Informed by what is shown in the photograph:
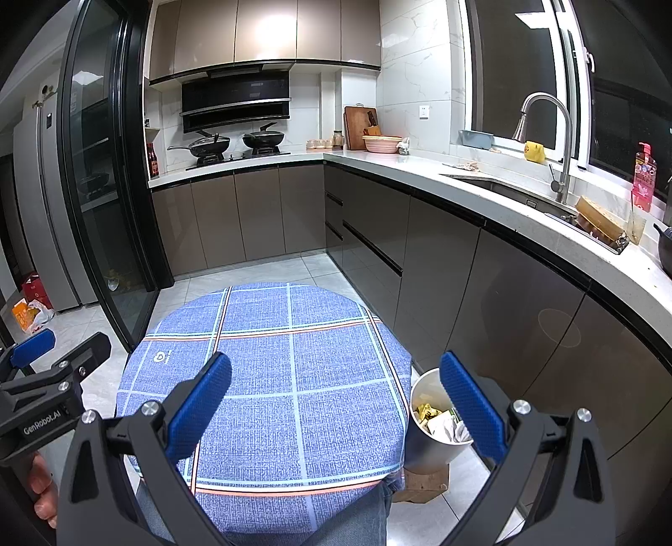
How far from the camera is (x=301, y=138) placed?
6.638 ft

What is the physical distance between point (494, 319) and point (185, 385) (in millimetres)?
726

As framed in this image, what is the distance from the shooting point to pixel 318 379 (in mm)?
406

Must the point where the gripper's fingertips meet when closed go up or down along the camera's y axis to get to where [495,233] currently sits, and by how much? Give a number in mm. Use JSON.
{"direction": "up", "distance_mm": 153}

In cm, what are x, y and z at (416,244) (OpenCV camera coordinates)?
(28.5, -12.8, 91.1)

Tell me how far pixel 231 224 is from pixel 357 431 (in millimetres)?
1685

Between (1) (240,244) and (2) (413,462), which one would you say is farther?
(1) (240,244)

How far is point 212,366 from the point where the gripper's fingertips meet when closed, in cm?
6.5

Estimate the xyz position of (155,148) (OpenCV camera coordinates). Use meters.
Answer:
(-1.512, -1.079, 1.533)

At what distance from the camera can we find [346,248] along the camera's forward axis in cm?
161.9

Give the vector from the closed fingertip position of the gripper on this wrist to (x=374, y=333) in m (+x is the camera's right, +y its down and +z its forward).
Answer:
(0.070, 0.069, 0.367)

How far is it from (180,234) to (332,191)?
1.12 m

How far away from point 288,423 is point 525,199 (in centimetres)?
113.9

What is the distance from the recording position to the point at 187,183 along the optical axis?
4.695 ft

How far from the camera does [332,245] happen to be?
1.89m

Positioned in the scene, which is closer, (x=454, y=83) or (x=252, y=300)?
(x=252, y=300)

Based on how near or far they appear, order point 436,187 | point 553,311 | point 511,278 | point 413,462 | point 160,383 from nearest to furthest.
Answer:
point 160,383, point 553,311, point 413,462, point 511,278, point 436,187

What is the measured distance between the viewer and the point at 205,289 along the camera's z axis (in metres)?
1.64

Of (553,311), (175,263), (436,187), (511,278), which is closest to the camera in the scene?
(553,311)

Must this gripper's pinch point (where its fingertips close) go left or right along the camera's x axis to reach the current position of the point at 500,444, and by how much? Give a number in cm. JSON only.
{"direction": "right", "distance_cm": 4.8}

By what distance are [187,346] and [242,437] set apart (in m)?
0.24

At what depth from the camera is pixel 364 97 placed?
177.8 cm

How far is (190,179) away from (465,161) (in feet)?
5.58

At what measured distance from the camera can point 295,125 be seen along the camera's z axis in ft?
6.39

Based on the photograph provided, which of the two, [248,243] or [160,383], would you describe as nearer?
[160,383]

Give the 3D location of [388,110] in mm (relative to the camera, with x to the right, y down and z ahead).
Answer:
(399, -1341, 1706)

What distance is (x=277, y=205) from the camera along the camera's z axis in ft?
5.72
